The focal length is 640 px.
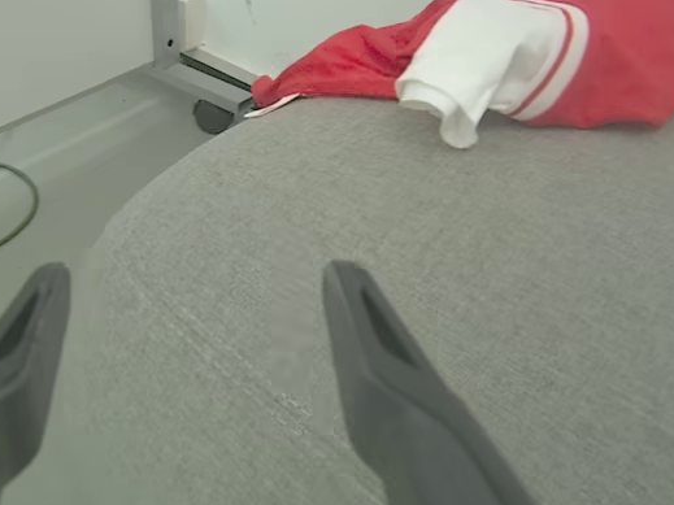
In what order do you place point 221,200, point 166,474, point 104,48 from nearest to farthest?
point 166,474
point 221,200
point 104,48

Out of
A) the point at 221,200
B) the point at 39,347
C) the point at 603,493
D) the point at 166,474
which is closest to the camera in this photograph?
the point at 39,347

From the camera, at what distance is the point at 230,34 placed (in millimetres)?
1021

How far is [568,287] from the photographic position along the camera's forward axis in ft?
0.916

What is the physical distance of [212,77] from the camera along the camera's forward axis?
95.3cm

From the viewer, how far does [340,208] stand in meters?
0.306

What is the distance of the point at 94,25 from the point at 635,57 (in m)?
0.701

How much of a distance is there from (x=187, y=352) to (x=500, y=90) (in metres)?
0.208

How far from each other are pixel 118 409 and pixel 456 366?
5.79 inches

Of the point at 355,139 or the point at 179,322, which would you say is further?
the point at 355,139

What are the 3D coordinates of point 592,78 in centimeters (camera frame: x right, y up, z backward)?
(12.6, 8.8, -35.5)

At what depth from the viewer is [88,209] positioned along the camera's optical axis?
31.02 inches

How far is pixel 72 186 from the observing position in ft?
2.714

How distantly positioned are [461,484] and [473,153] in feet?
0.933

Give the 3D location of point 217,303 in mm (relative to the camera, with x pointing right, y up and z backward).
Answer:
(-52, -22, -272)

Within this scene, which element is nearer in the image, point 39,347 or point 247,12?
point 39,347

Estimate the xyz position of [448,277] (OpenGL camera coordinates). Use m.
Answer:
(0.045, -0.011, -0.279)

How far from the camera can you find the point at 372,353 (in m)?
0.094

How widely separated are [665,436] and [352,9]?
0.760m

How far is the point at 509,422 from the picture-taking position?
0.238m

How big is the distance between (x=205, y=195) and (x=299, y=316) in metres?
0.091

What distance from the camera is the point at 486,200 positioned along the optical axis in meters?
0.315

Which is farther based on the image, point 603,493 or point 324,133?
point 324,133
